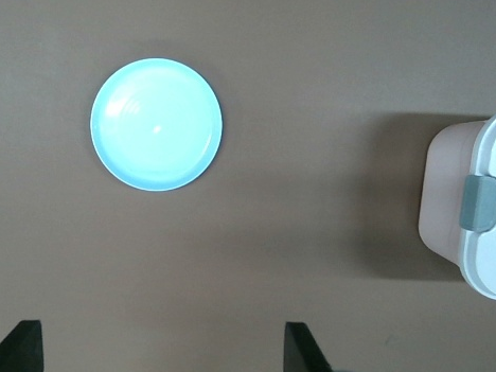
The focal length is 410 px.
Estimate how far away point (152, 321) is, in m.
0.637
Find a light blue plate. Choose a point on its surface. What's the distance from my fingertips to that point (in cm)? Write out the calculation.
Where the fingertips would meet: pixel (163, 345), depth ≈ 16.4 cm
Light blue plate: pixel (156, 111), depth ≈ 58.7 cm
Forward = object depth - fingertip depth = 58.7 - 16.4 = 42.3 cm
Right of the fingertips ≈ -3.6 cm
Down from the fingertips ≈ -17.4 cm
Total distance = √(forward² + right² + down²) = √(42.3² + (-3.6)² + (-17.4)²) = 45.9 cm
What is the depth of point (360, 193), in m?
0.622
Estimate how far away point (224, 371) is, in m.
0.653
